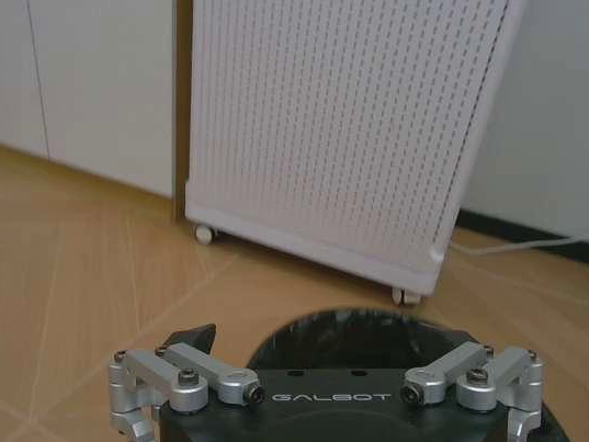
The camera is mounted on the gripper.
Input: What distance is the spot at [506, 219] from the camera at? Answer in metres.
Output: About 1.214m
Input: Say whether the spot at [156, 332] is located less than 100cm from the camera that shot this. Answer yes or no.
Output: Yes
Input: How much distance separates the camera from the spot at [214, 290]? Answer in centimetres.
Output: About 83.8cm
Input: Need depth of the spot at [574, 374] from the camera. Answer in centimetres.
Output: About 74.8cm
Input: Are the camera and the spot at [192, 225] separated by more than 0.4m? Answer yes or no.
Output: Yes
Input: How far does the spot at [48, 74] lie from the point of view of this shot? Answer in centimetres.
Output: About 103.3cm
